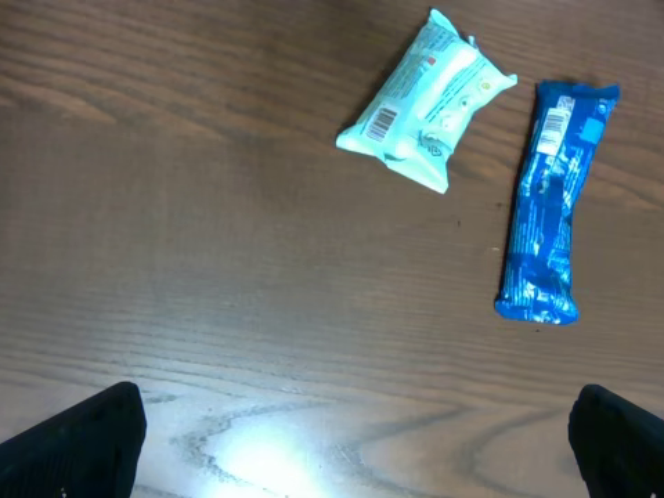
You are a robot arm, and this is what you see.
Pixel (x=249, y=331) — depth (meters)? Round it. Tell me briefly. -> Approximately 0.32 metres.
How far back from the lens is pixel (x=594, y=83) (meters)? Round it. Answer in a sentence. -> Pixel (x=594, y=83) sits about 0.37 metres away.
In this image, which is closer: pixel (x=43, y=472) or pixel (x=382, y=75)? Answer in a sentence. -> The nearer one is pixel (x=43, y=472).
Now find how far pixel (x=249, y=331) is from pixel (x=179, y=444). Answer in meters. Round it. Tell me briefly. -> Roughly 0.09 metres in a straight line.
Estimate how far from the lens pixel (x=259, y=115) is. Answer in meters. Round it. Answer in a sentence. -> It's 0.33 metres away.
